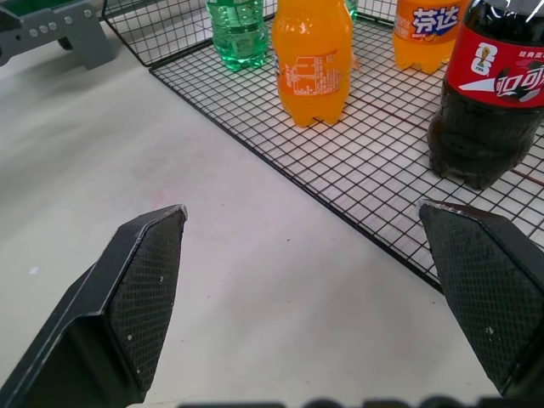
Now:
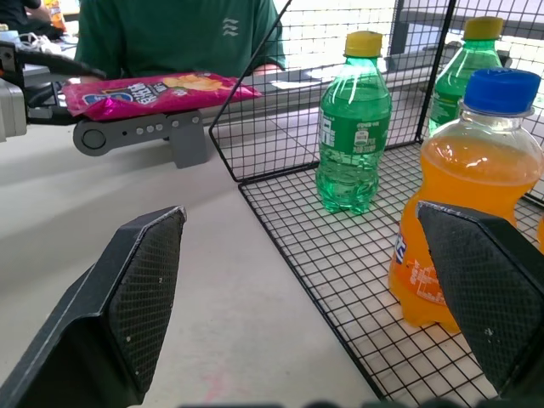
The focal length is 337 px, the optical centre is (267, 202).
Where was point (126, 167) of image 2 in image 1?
[35, 79]
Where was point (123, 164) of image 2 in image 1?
[31, 77]
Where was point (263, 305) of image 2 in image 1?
[186, 143]
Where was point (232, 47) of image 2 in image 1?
out of view
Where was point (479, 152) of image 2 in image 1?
out of view
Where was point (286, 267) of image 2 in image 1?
[201, 115]
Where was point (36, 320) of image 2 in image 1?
out of view
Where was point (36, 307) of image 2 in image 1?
out of view
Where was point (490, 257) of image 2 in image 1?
on the gripper
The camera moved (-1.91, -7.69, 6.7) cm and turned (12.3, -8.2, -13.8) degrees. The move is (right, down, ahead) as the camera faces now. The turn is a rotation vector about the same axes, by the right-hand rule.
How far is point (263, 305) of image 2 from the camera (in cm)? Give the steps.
Match in image 1: (186, 143)
Lens distortion: small
With the camera's turn undone = (186, 143) rotated by (-12.3, 8.2, 13.8) degrees = (244, 205)
Disparity in y = 205 − 305 = -100 px
Pixels from centre = 205 − 202 = 3 px
Depth = (focal length × move down − pixels from centre × move ahead) / disparity = (337 × (-7.69) − 3 × 6.7) / (-100) = (-2591.53 − 20.1) / (-100) = -2611.63 / (-100) = 26.1 cm
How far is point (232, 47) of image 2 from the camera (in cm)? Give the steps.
Match in image 1: out of view, so can't triangulate
Depth ≈ 88.3 cm
